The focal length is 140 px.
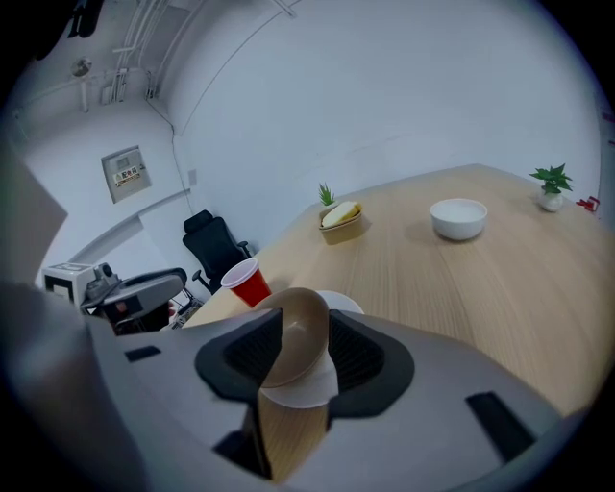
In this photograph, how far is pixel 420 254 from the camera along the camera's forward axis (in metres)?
0.20

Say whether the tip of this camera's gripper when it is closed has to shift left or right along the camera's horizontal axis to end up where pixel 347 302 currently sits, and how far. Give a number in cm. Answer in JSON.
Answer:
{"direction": "right", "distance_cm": 6.1}

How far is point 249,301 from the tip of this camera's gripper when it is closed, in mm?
166

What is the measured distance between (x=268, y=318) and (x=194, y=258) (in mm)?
1912

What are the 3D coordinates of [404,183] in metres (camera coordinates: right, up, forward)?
(0.461, 0.275, 0.586)

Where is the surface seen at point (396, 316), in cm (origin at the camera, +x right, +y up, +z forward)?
(10.4, -8.9, 14.2)

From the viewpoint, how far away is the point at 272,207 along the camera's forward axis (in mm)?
1168

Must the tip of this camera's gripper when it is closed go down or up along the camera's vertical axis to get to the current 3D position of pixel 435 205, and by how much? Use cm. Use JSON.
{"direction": "up", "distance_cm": 12.1}

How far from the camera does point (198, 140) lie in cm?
112.7

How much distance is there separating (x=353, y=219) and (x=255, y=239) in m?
1.35

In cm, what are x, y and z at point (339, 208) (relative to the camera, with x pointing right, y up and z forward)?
(9.6, 9.6, 41.3)

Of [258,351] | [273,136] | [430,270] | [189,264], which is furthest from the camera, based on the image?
[189,264]

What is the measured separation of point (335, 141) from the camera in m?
0.73

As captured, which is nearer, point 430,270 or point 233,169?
point 430,270

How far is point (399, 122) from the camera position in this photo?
536 millimetres

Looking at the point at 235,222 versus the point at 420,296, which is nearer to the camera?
the point at 420,296

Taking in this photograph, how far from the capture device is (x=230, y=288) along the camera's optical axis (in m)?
0.21

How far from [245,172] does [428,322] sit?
53.34 inches

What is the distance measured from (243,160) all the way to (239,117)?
0.35 m

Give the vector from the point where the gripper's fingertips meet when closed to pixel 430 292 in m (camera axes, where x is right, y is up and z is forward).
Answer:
(0.161, -0.012, 0.037)

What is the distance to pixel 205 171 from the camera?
1.30 meters

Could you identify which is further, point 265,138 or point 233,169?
point 233,169

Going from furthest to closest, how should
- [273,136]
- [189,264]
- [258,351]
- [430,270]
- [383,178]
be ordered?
[189,264] → [273,136] → [383,178] → [430,270] → [258,351]

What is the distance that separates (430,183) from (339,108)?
0.61 m

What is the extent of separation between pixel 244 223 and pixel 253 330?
4.993 feet

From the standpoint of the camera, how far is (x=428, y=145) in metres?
0.53

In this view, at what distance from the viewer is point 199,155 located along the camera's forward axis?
1217 mm
